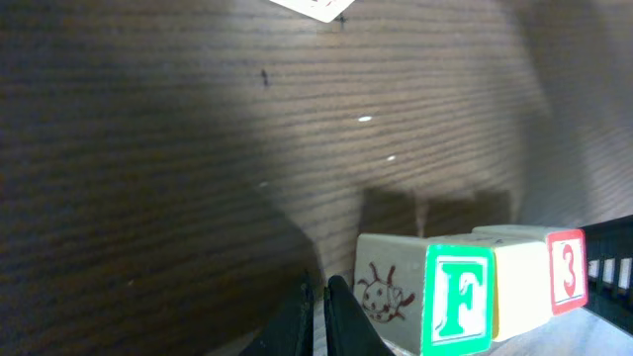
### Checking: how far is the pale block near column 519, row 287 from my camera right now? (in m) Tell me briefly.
The pale block near column 519, row 287 lies at roughly 0.10 m from the camera.

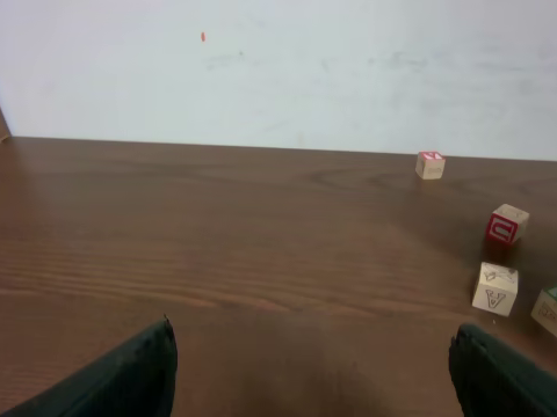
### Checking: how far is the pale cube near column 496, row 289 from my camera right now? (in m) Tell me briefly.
The pale cube near column 496, row 289 lies at roughly 0.29 m from the camera.

